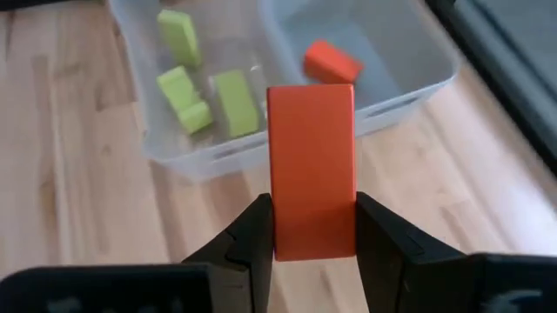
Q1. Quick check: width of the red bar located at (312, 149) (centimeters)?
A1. The red bar located at (312, 149): about 2.8 cm.

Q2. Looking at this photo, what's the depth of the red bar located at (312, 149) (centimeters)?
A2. It's roughly 9.5 cm from the lens.

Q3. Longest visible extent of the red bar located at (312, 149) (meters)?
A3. That's around 0.059 m.

